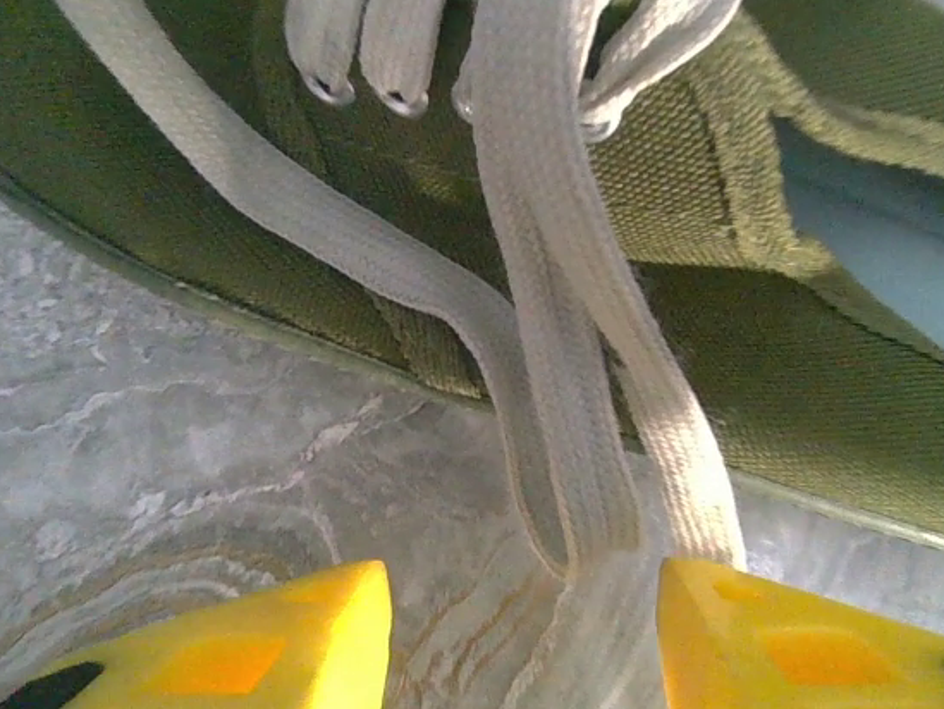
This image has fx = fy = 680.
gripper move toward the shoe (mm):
54 to the right, 26 up and 15 forward
